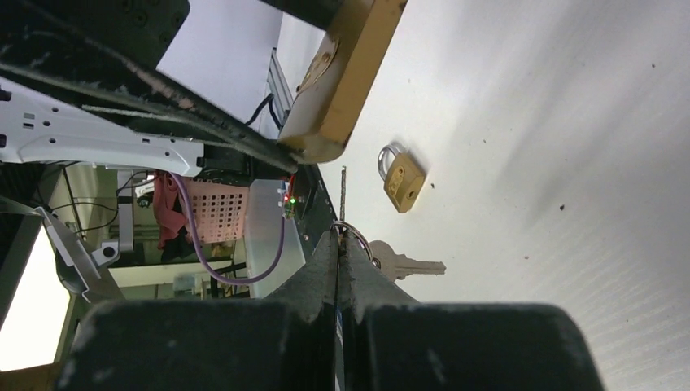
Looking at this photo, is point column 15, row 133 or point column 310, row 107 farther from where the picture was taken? Point column 15, row 133
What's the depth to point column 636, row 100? 138 mm
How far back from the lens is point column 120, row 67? 96 mm
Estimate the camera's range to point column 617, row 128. 143 mm
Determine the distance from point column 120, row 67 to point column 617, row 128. 181 mm
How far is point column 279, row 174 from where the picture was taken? 522 mm
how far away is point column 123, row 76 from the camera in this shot 96 mm
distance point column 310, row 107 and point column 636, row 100 131 mm
